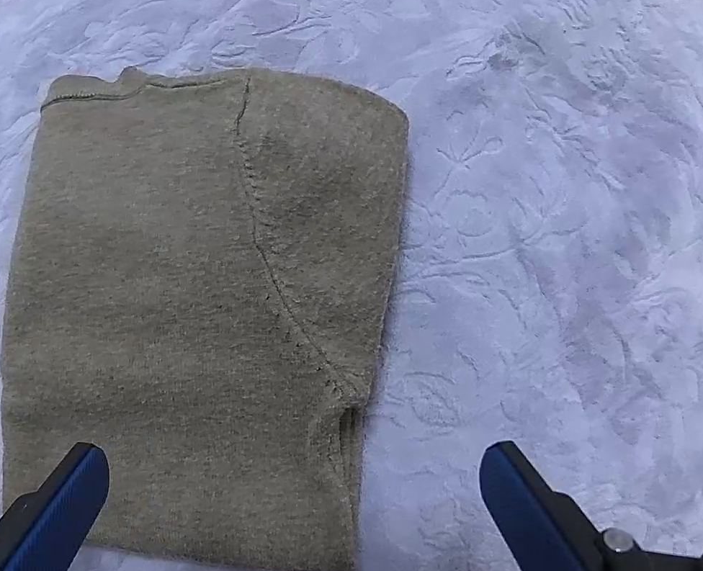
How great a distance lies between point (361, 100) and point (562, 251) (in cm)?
13.9

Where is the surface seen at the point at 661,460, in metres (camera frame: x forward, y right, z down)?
(0.195, 0.184, 0.094)

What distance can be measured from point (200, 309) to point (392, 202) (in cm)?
10.3

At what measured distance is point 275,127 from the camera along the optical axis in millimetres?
211

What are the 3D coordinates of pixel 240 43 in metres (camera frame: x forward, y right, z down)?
(0.273, -0.073, -0.173)

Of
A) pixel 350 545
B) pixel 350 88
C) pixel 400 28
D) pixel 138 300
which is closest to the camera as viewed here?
pixel 350 545

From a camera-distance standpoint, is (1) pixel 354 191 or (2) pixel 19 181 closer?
(1) pixel 354 191

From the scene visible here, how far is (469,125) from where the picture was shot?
251 mm

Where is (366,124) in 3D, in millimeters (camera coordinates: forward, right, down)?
(217, 9, -82)

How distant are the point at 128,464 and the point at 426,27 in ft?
1.075

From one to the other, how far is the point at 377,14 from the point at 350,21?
0.83 inches

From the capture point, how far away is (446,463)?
0.664 feet

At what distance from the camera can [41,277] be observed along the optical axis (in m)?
0.195

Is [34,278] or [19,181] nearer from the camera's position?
[34,278]

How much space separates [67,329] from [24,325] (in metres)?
0.032

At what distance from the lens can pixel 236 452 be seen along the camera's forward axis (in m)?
0.186

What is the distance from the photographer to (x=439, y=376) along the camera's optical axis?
0.707ft

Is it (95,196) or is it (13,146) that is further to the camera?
(13,146)

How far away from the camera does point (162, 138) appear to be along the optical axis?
225mm

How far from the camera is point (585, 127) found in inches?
10.06

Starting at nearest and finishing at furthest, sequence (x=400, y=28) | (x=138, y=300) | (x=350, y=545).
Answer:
(x=350, y=545) < (x=138, y=300) < (x=400, y=28)

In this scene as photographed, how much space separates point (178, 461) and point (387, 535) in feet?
0.350

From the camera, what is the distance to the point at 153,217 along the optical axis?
205 millimetres
